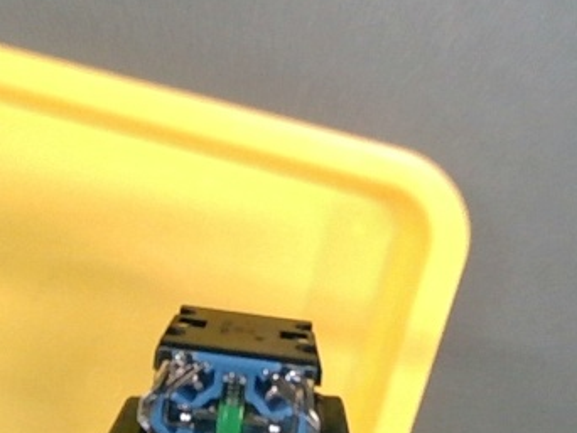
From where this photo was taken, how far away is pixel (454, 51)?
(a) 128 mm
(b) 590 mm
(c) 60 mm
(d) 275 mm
(d)
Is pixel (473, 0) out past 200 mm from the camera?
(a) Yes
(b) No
(a)
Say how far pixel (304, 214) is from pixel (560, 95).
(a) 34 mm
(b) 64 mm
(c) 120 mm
(c)
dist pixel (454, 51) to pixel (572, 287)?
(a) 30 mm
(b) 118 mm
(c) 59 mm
(b)
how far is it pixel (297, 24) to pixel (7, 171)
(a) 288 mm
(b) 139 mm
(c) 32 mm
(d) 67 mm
(b)
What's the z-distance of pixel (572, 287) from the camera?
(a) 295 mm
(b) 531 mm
(a)
